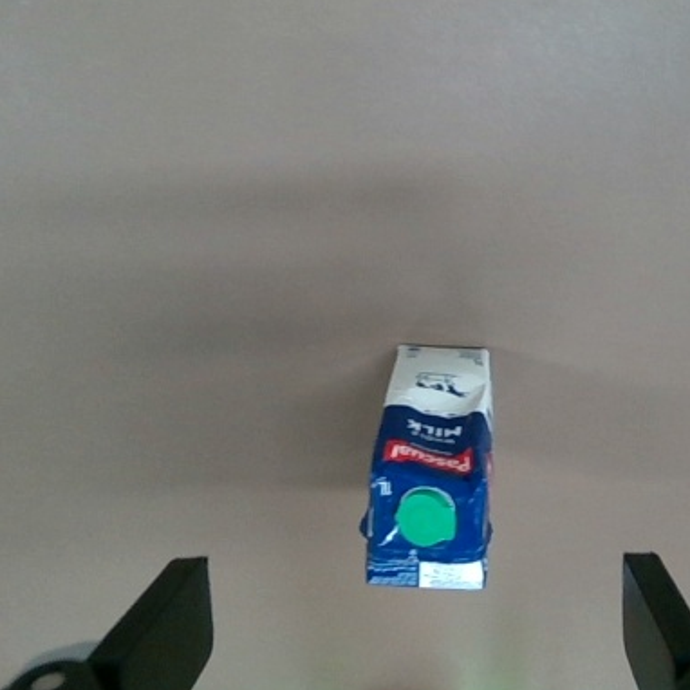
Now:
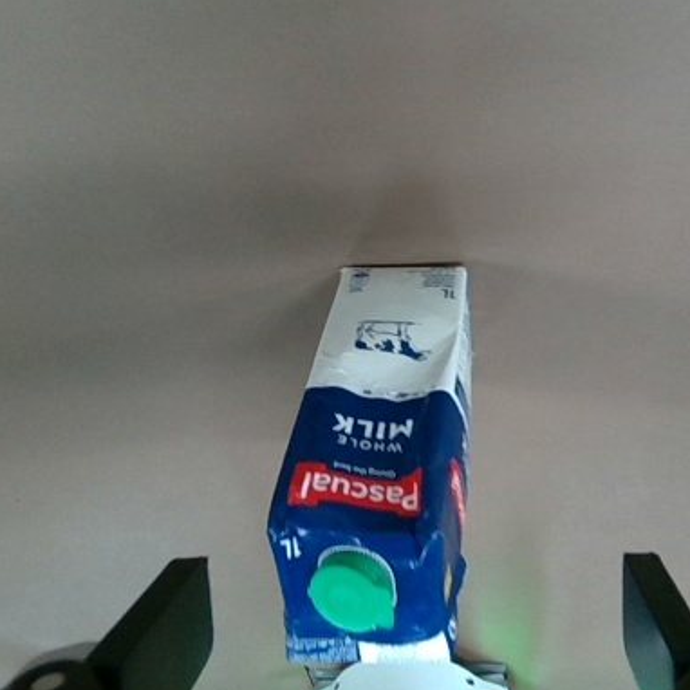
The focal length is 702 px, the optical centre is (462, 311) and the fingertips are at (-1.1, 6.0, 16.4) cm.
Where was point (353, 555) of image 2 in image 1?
[428, 492]
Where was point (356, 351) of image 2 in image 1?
[417, 388]
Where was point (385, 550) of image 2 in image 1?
[449, 489]
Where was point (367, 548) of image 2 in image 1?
[437, 487]
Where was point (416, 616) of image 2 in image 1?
[466, 538]
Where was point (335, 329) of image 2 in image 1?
[400, 376]
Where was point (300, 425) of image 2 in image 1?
[385, 422]
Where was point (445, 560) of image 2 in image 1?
[485, 507]
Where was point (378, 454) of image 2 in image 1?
[438, 443]
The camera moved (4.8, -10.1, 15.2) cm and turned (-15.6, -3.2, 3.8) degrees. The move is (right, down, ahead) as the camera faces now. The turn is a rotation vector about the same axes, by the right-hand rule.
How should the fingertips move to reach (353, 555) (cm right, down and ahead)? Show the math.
Same point in image 1: (428, 492)
Lens distortion: small
With the camera's turn undone = (428, 492) rotated by (15.6, 3.2, -3.8) degrees = (473, 298)
Parallax in y = 298 - 555 = -257 px
Pixels from centre = 298 - 311 = -13 px
Depth = (focal length * move down - pixels from centre * move ahead) / parallax = (702 * (-10.1) - (-13) * 15.2) / (-257) = (-7090.2 - (-197.6)) / (-257) = -6892.6 / (-257) = 26.8 cm
Right of the camera = (x - centre x) * depth / focal length = (353 - 462) * 26.8 / 702 = -4.2 cm
Down from the camera = (y - centre y) * depth / focal length = (555 - 311) * 26.8 / 702 = 9.3 cm
Offset = (right, down, depth) - fingertips = (-4.2, 9.3, 26.8) - (-1.1, 6.0, 16.4) = (-3.1, 3.3, 10.4) cm
Between the fingers? no
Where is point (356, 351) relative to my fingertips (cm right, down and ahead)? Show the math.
Same point in image 1: (417, 388)
Lens distortion: small
With the camera's turn undone = (417, 388) rotated by (15.6, 3.2, -3.8) degrees = (455, 197)
Parallax in y = 197 - 351 = -154 px
Pixels from centre = 197 - 311 = -114 px
Depth = (focal length * move down - pixels from centre * move ahead) / parallax = (702 * (-10.1) - (-114) * 15.2) / (-154) = (-7090.2 - (-1732.8)) / (-154) = -5357.4 / (-154) = 34.8 cm
Right of the camera = (x - centre x) * depth / focal length = (356 - 462) * 34.8 / 702 = -5.3 cm
Down from the camera = (y - centre y) * depth / focal length = (351 - 311) * 34.8 / 702 = 2.0 cm
Offset = (right, down, depth) - fingertips = (-5.3, 2.0, 34.8) - (-1.1, 6.0, 16.4) = (-4.2, -4.0, 18.4) cm
Between the fingers? no
